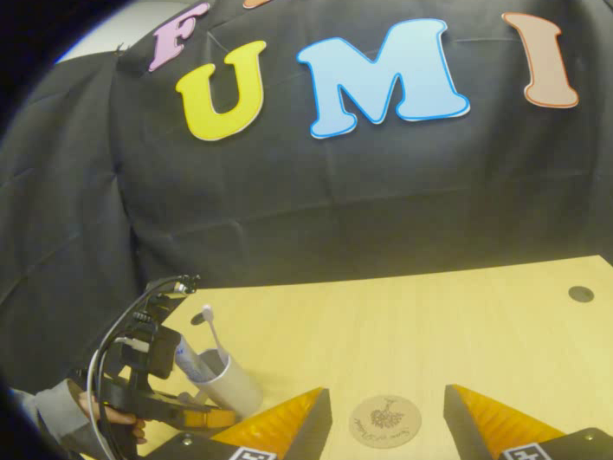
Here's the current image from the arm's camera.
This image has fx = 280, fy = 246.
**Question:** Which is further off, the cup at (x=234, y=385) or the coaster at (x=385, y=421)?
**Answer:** the cup

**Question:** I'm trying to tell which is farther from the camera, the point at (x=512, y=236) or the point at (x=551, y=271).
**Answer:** the point at (x=512, y=236)

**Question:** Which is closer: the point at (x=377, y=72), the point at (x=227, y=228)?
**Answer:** the point at (x=377, y=72)

